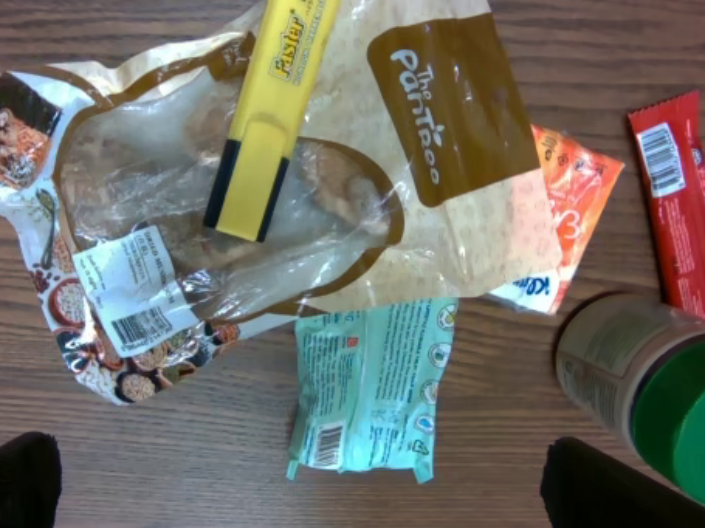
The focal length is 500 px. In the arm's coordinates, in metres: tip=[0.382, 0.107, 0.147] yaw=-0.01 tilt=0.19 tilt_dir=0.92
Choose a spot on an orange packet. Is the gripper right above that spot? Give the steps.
Orange packet: pixel (583, 171)
Spot straight below the gripper: (273, 281)
Offset right in the image ≈ 0.135 m
Offset up in the image ≈ 0.045 m
Image right, in the arm's axes = (cos(yaw), sin(yaw)) = (cos(-0.01), sin(-0.01)) = (1.000, -0.010)
Image up, in the arm's axes = (-sin(yaw), cos(yaw)) = (0.010, 1.000)
Move = offset right × image right + offset up × image up = 0.135 × (1.000, -0.010) + 0.045 × (0.010, 1.000) = (0.135, 0.044) m
Target = tip + move = (0.382, 0.107) + (0.135, 0.044) = (0.517, 0.151) m
Distance to move = √(0.135² + 0.044²) = 0.142 m
Lined up (within 0.02 m)? 0.142 ≥ 0.02, so no
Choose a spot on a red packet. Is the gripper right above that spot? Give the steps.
Red packet: pixel (693, 262)
Spot straight below the gripper: (273, 281)
Offset right in the image ≈ 0.208 m
Offset up in the image ≈ 0.000 m
Image right, in the arm's axes = (cos(yaw), sin(yaw)) = (cos(-0.01), sin(-0.01)) = (1.000, -0.010)
Image up, in the arm's axes = (-sin(yaw), cos(yaw)) = (0.010, 1.000)
Move = offset right × image right + offset up × image up = 0.208 × (1.000, -0.010) + 0.000 × (0.010, 1.000) = (0.208, -0.002) m
Target = tip + move = (0.382, 0.107) + (0.208, -0.002) = (0.590, 0.105) m
Distance to move = √(0.208² + (-0.002)²) = 0.208 m
Lined up (within 0.02 m)? 0.208 ≥ 0.02, so no
